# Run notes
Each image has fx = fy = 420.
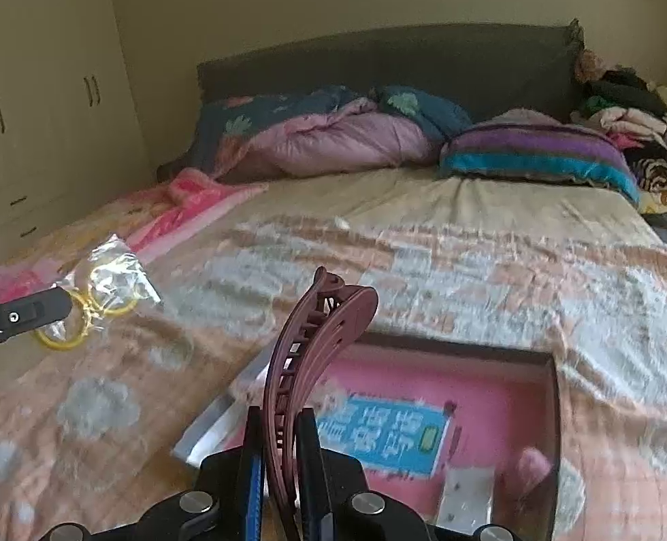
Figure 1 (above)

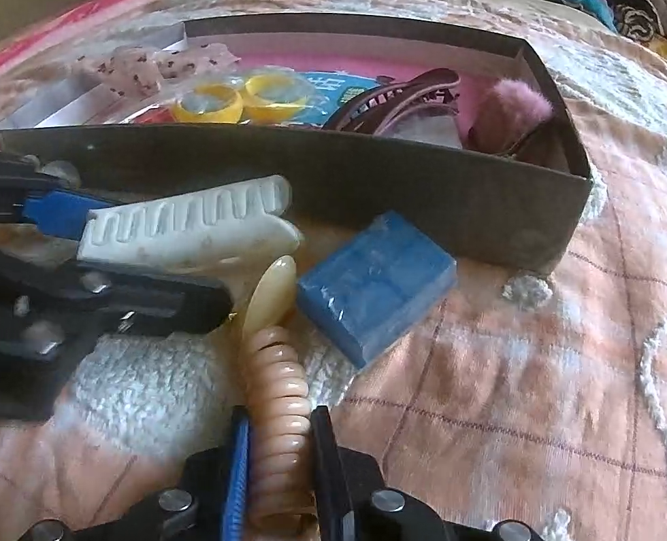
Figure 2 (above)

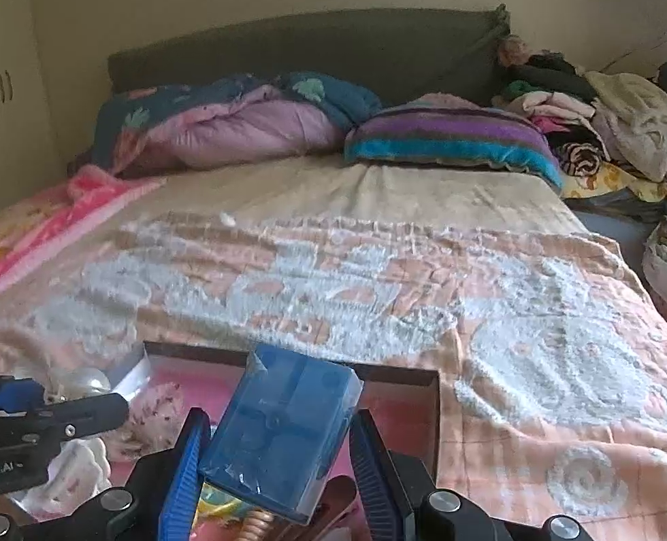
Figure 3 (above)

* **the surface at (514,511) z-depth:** 0.24 m
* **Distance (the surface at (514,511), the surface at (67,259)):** 0.84 m
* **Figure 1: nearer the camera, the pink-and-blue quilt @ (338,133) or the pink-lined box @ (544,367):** the pink-lined box
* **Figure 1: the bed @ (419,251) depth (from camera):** 0.72 m
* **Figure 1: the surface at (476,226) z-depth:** 0.83 m
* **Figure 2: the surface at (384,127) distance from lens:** 0.16 m
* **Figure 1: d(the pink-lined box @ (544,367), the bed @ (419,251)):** 0.37 m
